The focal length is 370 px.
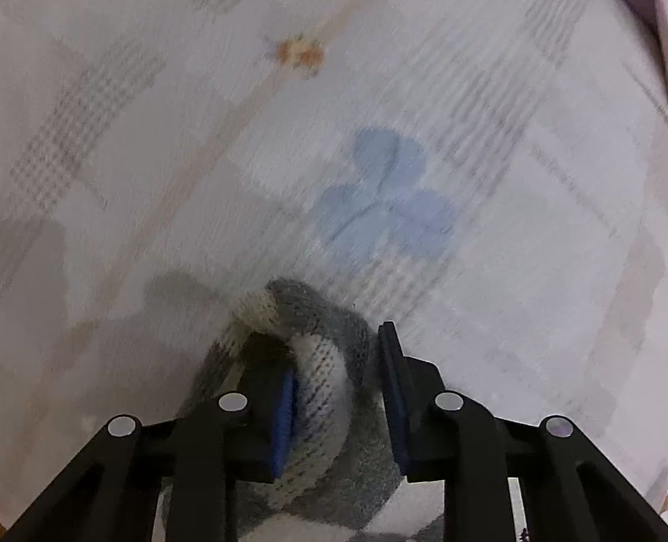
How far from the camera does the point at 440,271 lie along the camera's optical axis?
0.205 meters

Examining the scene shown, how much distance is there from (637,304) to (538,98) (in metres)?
0.196

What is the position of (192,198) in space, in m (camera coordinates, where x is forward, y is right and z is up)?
(0.198, -0.082, 0.040)

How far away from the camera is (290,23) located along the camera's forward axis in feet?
0.679

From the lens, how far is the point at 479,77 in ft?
0.740

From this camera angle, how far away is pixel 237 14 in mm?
201

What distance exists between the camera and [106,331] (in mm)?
189

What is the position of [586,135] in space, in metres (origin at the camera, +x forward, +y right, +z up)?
(0.234, 0.208, 0.106)

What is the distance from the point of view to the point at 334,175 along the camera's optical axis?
0.682 ft

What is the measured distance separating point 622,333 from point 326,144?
27.8 cm

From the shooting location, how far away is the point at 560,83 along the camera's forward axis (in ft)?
0.779

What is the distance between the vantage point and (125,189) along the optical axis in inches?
7.55

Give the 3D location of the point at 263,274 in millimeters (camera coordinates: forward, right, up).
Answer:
(203, -39, -2)

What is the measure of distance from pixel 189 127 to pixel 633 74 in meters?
0.471

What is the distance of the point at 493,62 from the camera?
0.229 meters

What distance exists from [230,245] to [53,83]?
184mm

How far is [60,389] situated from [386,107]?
28.1cm

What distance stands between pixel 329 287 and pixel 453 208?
87 mm
